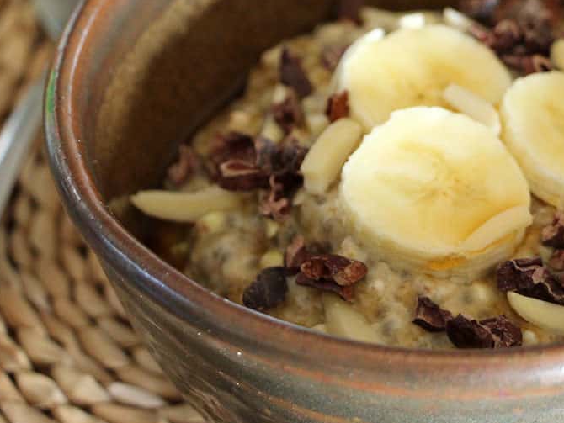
(1) Would you say the banana slice at (434,193) sits under 10 cm away from the camera?
Solution: Nope
(2) Compared with the point at (262,345), is the point at (86,314) closer to the camera?
Solution: Nope
(3) What distance separates the porridge from the camera?
Solution: That's 27.6 cm.
(4) What distance separates the sliced almond at (186,203) from the camera?
Solution: 28.9 cm.
(5) Estimate how far from the lens the point at (422,238) is.
Solution: It's roughly 26.8 cm from the lens.
(6) From the sliced almond at (186,203), how far is the porridge at (465,182)?
Solution: I'd say 4.8 cm.
(7) What's the range from the camera to the point at (554,177)?
Solution: Looks like 27.9 cm.
(8) How distant is the banana slice at (434,193) from the point at (262,345)?
Solution: 5.2 cm
